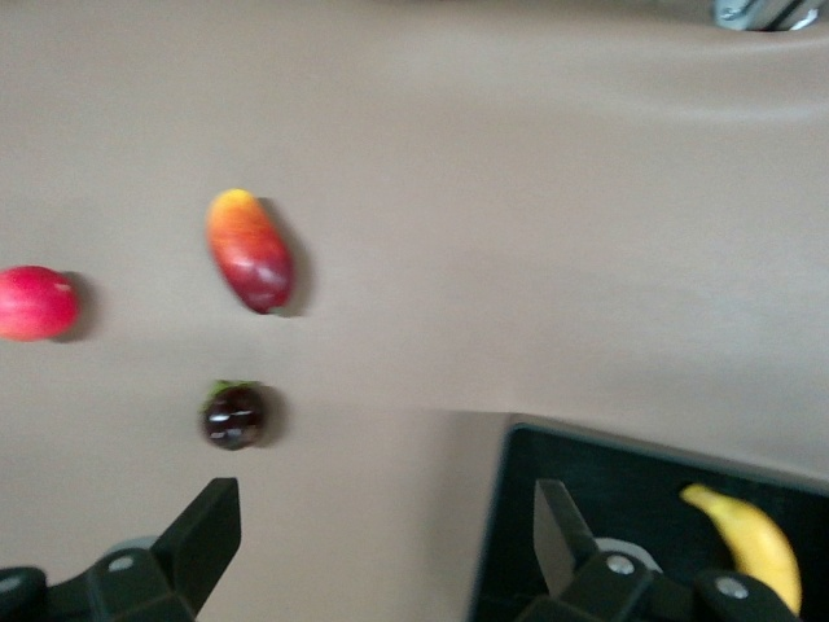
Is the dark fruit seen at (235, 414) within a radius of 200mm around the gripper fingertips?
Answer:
No.
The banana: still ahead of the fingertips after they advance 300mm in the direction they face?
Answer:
No.
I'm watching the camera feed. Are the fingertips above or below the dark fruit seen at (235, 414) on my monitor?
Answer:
Below.
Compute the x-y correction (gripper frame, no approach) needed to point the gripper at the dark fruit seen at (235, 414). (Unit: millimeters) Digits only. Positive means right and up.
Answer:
-156, -51
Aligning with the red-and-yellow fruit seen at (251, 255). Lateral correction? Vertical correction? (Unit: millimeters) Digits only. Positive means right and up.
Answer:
-138, +91
